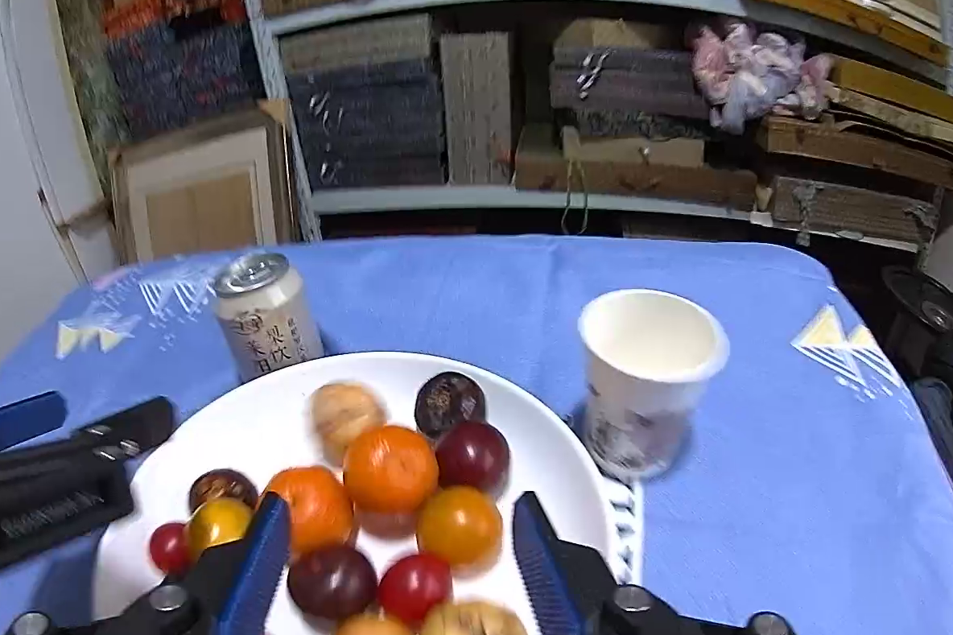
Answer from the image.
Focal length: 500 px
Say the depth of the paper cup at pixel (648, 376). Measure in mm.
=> approximately 195 millimetres
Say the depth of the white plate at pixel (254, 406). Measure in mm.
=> approximately 299 millimetres
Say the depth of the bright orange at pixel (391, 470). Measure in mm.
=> approximately 218 millimetres
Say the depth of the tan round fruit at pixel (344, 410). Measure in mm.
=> approximately 271 millimetres
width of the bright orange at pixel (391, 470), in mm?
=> approximately 43 millimetres
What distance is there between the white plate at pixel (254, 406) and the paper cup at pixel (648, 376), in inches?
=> approximately 8.8 inches
